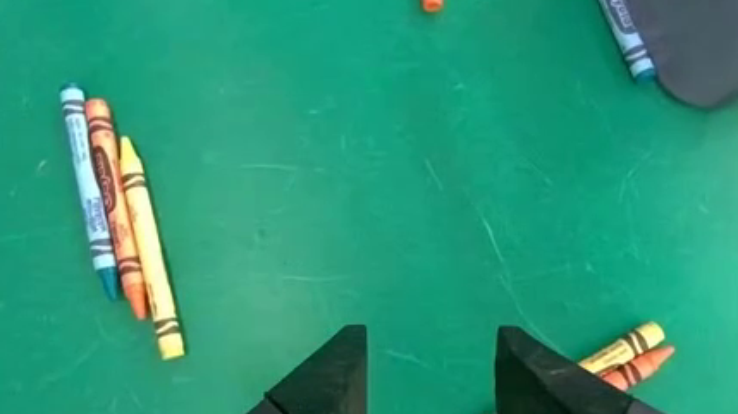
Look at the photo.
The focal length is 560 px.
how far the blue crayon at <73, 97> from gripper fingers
Around 0.202m to the blue crayon at <73, 97>.
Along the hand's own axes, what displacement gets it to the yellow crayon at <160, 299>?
You'd move 0.098m left, 0.034m down and 0.100m forward.
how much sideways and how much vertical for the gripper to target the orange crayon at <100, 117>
Approximately 0.128m left and 0.030m up.
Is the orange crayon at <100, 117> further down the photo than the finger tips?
No.
